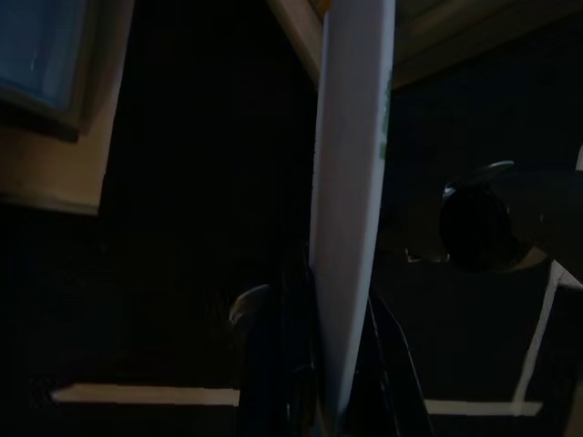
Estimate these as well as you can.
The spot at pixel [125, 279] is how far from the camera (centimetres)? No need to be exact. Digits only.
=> 55
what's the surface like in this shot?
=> It's a very dark, nearly black surface in dim light.
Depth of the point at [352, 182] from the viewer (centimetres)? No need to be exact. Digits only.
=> 6
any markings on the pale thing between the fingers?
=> Yes, there's a faint greenish mark along its right edge.
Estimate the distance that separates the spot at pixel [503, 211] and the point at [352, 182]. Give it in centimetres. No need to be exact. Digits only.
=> 29
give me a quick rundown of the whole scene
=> The view is dim, with dark gripper fingers at the bottom and a long, pale object standing upright between them. Behind it is a dark surface with light strips, plus a dark rounded object on the right. Tan or wood-coloured edges show at the top, with a bluish panel in the upper left.
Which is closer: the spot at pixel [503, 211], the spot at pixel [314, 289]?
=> spot at pixel [314, 289]
